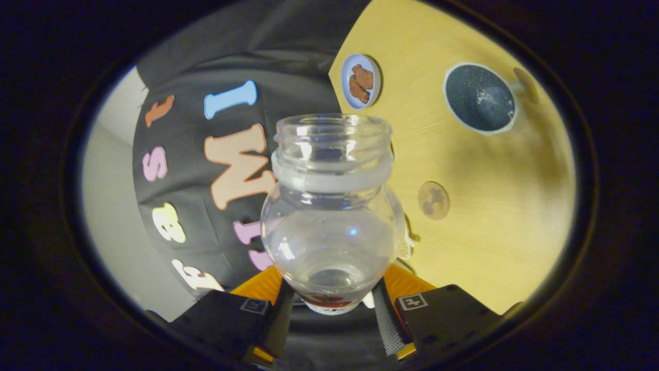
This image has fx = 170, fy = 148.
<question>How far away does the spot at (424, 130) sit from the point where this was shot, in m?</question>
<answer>0.265 meters</answer>
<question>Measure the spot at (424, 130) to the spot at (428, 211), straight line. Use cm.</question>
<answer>18.5 centimeters</answer>
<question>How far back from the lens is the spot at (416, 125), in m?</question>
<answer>0.279 meters</answer>
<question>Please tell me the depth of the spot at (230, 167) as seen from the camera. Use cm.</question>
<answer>61.2 centimeters</answer>
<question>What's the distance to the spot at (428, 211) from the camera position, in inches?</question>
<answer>12.1 inches</answer>
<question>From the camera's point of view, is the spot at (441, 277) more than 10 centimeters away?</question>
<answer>yes</answer>
